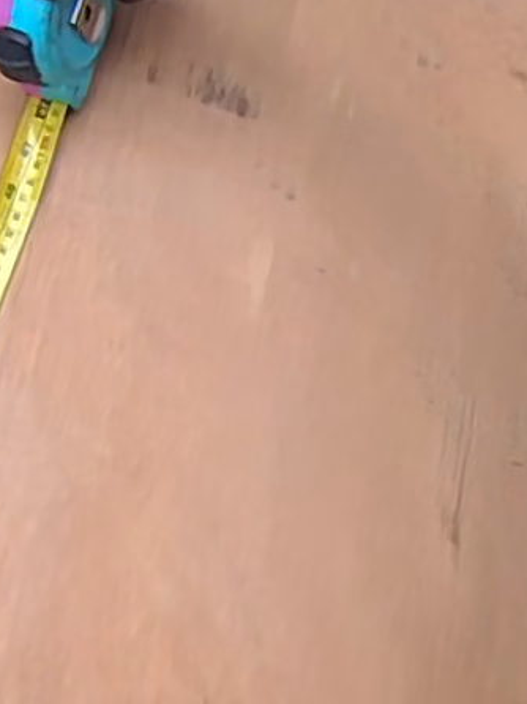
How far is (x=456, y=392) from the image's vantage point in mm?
564

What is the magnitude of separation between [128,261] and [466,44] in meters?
0.26

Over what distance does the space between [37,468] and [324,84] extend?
0.27 meters

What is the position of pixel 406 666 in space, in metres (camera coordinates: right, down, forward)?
(0.066, 0.143, 0.522)

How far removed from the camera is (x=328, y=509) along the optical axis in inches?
21.06

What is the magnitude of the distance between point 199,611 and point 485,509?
0.15 meters

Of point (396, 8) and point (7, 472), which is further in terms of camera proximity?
point (396, 8)

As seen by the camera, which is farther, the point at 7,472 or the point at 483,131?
the point at 483,131

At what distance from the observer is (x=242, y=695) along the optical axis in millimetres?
499

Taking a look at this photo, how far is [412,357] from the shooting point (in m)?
0.56

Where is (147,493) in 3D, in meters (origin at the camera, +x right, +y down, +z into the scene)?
(-0.056, 0.065, 0.510)

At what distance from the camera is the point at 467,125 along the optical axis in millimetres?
611

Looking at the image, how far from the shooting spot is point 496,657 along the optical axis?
0.53 meters

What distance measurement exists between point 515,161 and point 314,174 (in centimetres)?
12.8

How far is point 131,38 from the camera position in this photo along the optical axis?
1.863ft

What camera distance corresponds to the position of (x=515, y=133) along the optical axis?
2.031 ft

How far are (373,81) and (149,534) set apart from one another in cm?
28.9

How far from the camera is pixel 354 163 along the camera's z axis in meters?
0.58

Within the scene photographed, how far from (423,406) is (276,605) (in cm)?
12.7

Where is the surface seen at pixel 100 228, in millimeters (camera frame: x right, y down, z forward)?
(-86, -65, 536)
